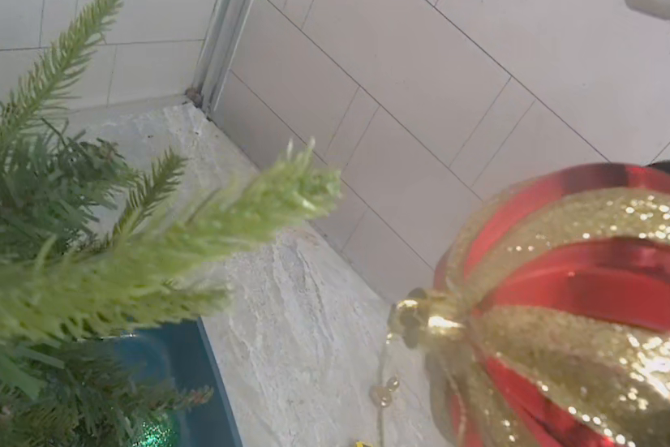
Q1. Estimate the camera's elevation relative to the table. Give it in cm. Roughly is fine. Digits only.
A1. 47

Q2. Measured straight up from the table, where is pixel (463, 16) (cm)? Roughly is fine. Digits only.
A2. 31

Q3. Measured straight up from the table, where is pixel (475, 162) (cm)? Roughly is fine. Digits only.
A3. 19

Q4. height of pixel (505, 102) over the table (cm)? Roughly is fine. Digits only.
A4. 27

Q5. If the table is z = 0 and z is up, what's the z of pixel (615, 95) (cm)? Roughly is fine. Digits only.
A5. 35

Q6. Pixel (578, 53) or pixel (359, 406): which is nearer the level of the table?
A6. pixel (359, 406)

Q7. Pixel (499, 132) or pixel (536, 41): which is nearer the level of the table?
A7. pixel (499, 132)

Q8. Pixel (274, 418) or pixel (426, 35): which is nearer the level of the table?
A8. pixel (274, 418)

